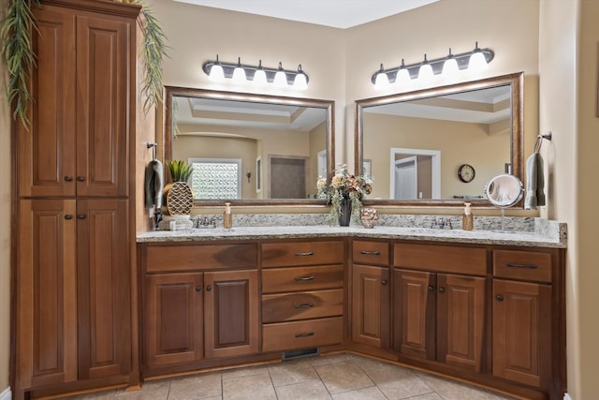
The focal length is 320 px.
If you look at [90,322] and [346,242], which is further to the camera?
[346,242]

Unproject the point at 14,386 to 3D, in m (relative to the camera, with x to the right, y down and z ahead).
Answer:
(-1.61, 1.05, 1.78)

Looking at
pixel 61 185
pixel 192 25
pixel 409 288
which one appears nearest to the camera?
pixel 61 185

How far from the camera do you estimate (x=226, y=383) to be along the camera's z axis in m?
2.04

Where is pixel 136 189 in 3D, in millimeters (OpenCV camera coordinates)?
(-1036, -65, 2008)

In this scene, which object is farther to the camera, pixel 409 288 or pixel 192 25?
pixel 192 25

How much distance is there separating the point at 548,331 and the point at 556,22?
1.85m

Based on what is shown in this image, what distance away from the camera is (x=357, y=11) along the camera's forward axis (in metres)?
2.78

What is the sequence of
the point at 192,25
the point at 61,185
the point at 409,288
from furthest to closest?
1. the point at 192,25
2. the point at 409,288
3. the point at 61,185

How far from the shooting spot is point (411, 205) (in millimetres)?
2711

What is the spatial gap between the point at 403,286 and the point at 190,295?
145cm

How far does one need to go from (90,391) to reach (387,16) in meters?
3.61

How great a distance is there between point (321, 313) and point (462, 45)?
7.81 ft

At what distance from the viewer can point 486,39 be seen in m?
2.45

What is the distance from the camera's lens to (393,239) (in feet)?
7.31

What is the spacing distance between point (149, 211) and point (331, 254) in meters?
1.39

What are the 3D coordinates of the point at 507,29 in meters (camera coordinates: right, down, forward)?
(1.56, -1.28, 2.37)

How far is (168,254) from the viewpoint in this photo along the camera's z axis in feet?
6.77

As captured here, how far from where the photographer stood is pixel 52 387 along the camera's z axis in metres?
1.90

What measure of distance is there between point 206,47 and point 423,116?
193 centimetres

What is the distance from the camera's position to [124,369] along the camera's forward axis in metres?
1.96

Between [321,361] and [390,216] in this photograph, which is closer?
[321,361]

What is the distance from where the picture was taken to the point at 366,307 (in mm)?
2332
